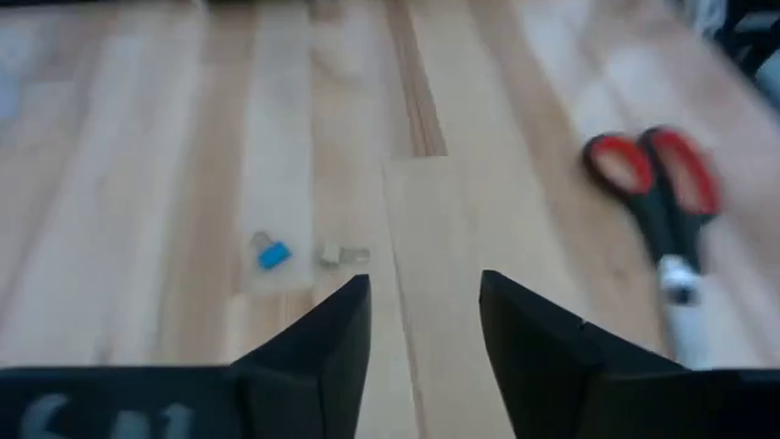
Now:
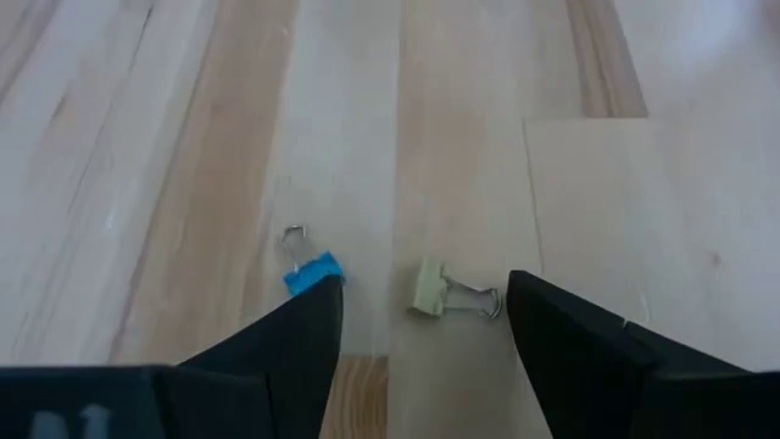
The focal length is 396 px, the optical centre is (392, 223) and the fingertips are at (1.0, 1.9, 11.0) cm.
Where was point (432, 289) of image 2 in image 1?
[333, 252]
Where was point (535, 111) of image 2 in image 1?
[386, 153]
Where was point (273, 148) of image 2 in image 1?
[242, 188]
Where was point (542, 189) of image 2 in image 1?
[391, 199]
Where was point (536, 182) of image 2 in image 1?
[388, 195]
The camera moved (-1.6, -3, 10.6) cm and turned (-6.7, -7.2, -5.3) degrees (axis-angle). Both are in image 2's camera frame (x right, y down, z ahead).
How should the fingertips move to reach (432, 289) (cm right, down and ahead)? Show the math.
Match in image 1: (333, 252)
Lens distortion: small
Corrected for the turn = (333, 252) rotated by (6.7, 7.2, 5.3) degrees = (383, 202)
Parallax in y = 202 − 289 = -87 px
Pixels from centre = 202 − 223 = -21 px
Depth = (focal length × move down − pixels from centre × move ahead) ÷ parallax = (396 × (-3) − (-21) × 10.6) ÷ (-87) = (-1188 − (-222.6)) ÷ (-87) = -965.4 ÷ (-87) = 11.1 cm
Right of the camera = (x − centre x) × depth ÷ focal length = (432 − 392) × 11.1 ÷ 396 = 1.1 cm
Down from the camera = (y − centre y) × depth ÷ focal length = (289 − 223) × 11.1 ÷ 396 = 1.9 cm
Offset = (right, down, depth) − fingertips = (1.1, 1.9, 11.1) − (1.0, 1.9, 11.0) = (0.1, 0.0, 0.1) cm
Between the fingers? yes
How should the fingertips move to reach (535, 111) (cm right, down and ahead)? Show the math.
Match in image 1: (386, 153)
Lens distortion: small
Corrected for the turn = (386, 153) rotated by (6.7, 7.2, 5.3) degrees = (445, 105)
Parallax in x = 445 − 535 = -90 px
Pixels from centre = 445 − 392 = 53 px
Depth = (focal length × move right − pixels from centre × move ahead) ÷ parallax = (396 × (-1.6) − 53 × 10.6) ÷ (-90) = (-633.6 − 561.8) ÷ (-90) = -1195.4 ÷ (-90) = 13.3 cm
Right of the camera = (x − centre x) × depth ÷ focal length = (535 − 392) × 13.3 ÷ 396 = 4.8 cm
Down from the camera = (y − centre y) × depth ÷ focal length = (111 − 223) × 13.3 ÷ 396 = -3.8 cm
Offset = (right, down, depth) − fingertips = (4.8, -3.8, 13.3) − (1.0, 1.9, 11.0) = (3.8, -5.7, 2.3) cm
Between the fingers? no
